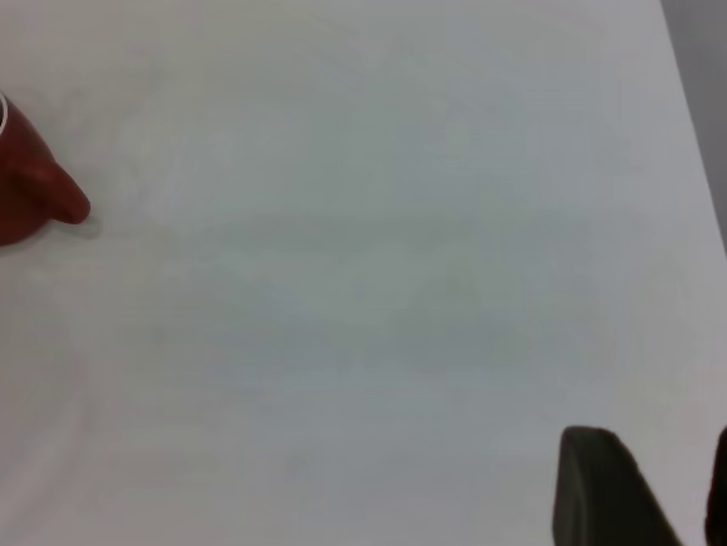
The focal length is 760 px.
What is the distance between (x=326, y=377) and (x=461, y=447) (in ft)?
0.317

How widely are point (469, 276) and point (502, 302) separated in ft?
0.096

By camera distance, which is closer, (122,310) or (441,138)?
(122,310)

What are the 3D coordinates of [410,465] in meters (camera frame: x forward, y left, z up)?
(0.474, -0.029, -0.119)

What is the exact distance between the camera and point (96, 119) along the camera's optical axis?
61.1cm

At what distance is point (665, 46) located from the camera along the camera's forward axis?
652 mm

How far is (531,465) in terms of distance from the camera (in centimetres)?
47.5

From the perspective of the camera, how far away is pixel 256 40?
655mm

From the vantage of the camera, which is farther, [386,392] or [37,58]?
[37,58]

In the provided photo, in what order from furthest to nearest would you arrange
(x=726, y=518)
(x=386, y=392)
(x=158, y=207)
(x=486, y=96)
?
(x=486, y=96)
(x=158, y=207)
(x=386, y=392)
(x=726, y=518)

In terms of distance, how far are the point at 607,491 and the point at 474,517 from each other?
0.378 meters

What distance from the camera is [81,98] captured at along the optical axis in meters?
0.622

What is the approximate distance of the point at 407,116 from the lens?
613 mm

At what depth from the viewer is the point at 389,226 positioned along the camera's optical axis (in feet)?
1.843

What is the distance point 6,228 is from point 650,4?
55.6cm

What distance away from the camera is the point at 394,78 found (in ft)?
2.078

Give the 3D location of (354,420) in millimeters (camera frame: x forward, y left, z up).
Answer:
(488, 6, -94)

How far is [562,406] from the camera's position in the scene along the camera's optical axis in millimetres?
493

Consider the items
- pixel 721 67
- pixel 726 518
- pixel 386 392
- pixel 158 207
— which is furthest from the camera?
pixel 721 67

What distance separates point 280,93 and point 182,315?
0.210m

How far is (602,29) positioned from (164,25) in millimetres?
376

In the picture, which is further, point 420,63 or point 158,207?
point 420,63

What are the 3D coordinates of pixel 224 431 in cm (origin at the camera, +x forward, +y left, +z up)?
(48.4, 8.7, -10.0)
